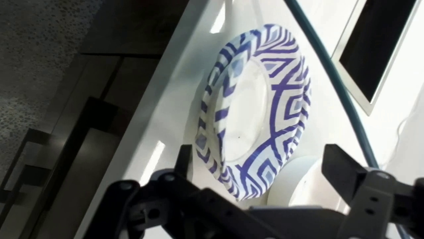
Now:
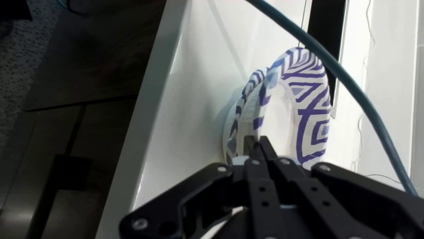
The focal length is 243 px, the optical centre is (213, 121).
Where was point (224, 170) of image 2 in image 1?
on the gripper
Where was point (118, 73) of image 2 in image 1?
[154, 31]
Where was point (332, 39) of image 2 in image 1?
[392, 29]
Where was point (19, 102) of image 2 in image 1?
[76, 44]
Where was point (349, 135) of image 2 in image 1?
[385, 138]
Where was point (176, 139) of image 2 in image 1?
[188, 104]
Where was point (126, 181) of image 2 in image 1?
[137, 131]
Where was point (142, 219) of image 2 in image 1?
on the gripper
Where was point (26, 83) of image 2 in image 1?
[85, 27]
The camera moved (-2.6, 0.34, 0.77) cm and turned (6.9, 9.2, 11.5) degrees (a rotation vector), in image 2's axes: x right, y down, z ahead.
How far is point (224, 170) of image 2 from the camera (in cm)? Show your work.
Same point in image 1: it moves with the camera, so can't triangulate
Estimated depth ≈ 11.9 cm
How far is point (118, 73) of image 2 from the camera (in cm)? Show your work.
Same point in image 1: (154, 31)
Lens distortion: small
Corrected for the turn = (154, 31) rotated by (-6.9, -9.2, -11.5) degrees = (99, 76)
Shift in x = 99 - 118 = -19 px
Pixels from centre = 99 - 213 = -114 px
Depth = (focal length × move right - pixels from centre × move ahead) / shift = (243 × (-2.6) - (-114) × 0.77) / (-19) = (-631.8 - (-87.78)) / (-19) = -544.02 / (-19) = 28.6 cm
